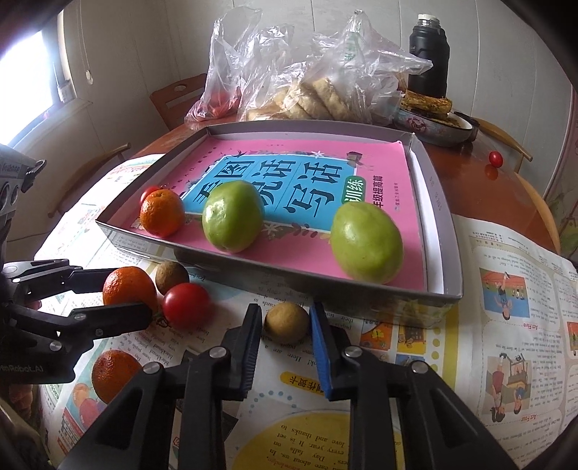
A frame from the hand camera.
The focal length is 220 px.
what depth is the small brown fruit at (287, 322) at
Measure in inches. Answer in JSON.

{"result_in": 4.3}

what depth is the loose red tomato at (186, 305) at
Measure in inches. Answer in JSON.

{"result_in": 4.5}

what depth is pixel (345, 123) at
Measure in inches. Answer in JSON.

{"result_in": 9.3}

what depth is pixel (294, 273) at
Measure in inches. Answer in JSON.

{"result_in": 4.1}

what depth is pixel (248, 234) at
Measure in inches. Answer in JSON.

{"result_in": 5.5}

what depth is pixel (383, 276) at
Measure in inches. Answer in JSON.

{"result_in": 4.2}

